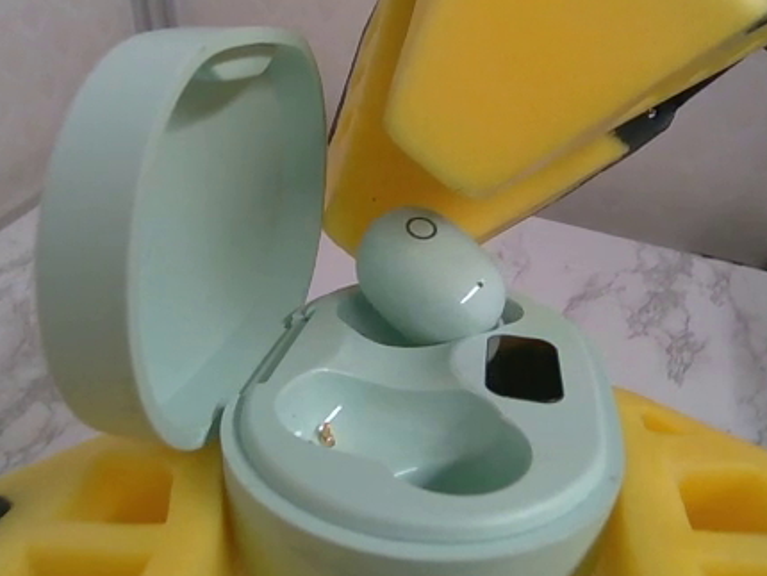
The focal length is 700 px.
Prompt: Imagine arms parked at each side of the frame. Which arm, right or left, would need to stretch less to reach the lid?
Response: left

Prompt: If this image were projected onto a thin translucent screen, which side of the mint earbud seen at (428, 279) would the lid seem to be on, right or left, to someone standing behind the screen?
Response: right

